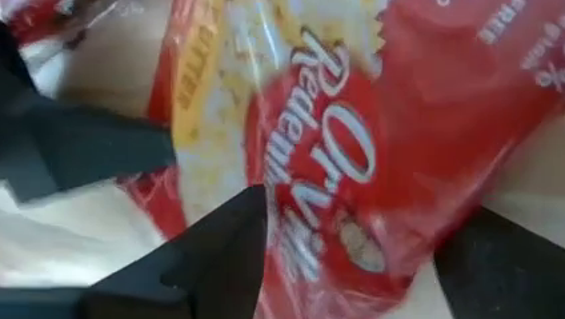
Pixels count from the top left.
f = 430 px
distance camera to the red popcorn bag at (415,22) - 73 mm.
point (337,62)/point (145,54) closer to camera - Point (337,62).
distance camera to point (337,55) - 85 mm.
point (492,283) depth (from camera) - 77 mm.
